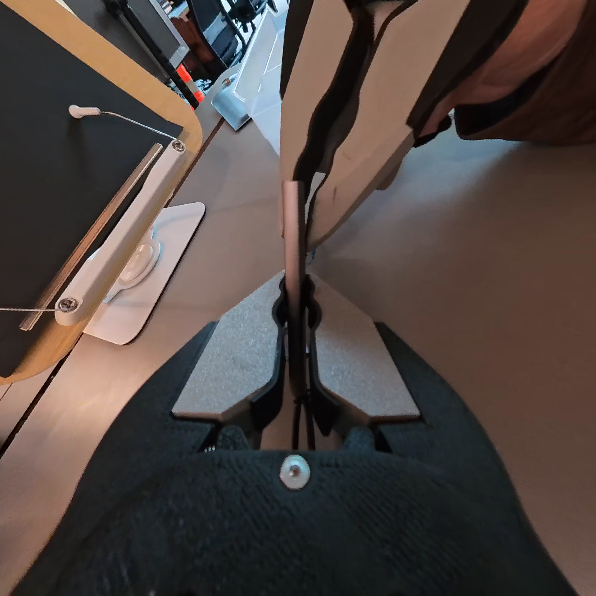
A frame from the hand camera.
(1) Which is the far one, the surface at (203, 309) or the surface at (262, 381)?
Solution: That would be the surface at (203, 309).
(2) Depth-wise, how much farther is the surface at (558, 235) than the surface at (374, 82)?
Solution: 57 millimetres farther.
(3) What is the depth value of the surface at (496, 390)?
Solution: 135 millimetres, roughly.
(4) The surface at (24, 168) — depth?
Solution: I'd say 214 millimetres.
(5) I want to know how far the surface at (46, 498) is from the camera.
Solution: I'd say 245 millimetres.
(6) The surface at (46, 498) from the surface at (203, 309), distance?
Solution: That's roughly 236 millimetres.
